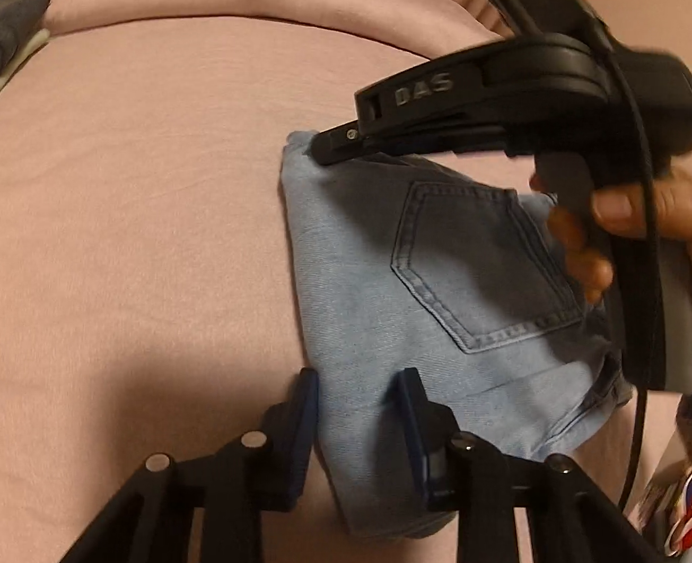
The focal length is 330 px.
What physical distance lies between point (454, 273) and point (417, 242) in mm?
25

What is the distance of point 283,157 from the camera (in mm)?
180

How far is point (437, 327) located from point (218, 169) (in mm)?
142

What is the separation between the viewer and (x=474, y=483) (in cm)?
6.0

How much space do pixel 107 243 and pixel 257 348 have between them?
0.086 meters

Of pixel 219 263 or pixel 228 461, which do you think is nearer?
pixel 228 461

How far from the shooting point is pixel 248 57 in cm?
27.2

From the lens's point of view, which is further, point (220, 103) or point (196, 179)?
point (220, 103)

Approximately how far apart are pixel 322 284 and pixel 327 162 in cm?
7.3

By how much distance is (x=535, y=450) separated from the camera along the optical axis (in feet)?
0.400

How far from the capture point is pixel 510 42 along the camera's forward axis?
68mm

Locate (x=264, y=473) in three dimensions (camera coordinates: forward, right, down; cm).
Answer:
(7.1, -2.1, 4.9)

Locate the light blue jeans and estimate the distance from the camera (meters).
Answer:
[389, 279], 0.149 meters

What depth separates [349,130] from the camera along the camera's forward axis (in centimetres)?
15.7

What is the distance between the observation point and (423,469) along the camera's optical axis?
2.85 inches

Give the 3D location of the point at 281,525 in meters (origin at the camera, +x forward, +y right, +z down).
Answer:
(0.085, -0.023, 0.081)

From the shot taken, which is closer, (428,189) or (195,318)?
(195,318)

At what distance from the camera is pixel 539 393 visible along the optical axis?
0.139 m
